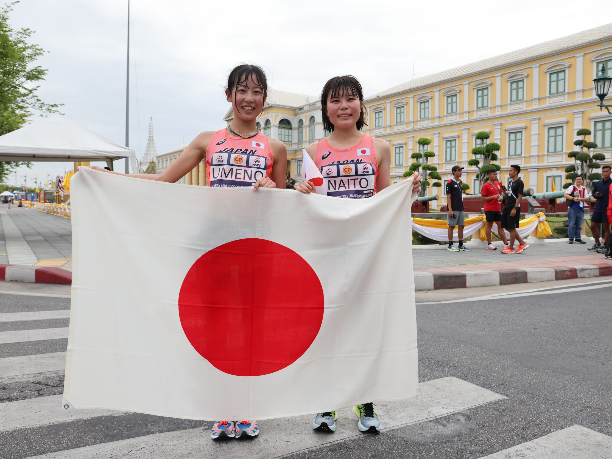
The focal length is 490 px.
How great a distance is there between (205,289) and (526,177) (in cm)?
4128

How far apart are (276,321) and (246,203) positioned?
1.95ft

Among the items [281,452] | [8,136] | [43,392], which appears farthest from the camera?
[8,136]

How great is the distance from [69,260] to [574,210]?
12.9 m

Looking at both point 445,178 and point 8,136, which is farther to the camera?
point 445,178

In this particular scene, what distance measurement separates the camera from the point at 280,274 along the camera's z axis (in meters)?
2.38

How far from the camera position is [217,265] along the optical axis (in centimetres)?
236

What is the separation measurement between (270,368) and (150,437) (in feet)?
2.58

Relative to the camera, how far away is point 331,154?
2.73 metres

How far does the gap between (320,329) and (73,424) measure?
1.49 m

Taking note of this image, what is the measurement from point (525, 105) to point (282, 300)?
4242 centimetres

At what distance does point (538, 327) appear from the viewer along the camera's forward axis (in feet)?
16.0

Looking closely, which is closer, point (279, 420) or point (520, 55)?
point (279, 420)

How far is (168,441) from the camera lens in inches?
97.7

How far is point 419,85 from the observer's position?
48450mm

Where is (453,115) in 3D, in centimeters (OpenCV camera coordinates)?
(1368, -1055, 4483)

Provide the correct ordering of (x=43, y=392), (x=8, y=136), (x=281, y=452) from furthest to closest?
(x=8, y=136)
(x=43, y=392)
(x=281, y=452)

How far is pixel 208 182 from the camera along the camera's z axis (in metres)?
2.64

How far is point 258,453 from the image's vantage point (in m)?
2.36

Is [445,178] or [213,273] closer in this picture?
[213,273]

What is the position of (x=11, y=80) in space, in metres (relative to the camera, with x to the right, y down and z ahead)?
(-11.44, -5.77, 19.01)

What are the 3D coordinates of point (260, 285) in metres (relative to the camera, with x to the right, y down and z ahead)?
(-0.22, 0.27, 2.37)

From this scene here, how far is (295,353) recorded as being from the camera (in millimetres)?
2362
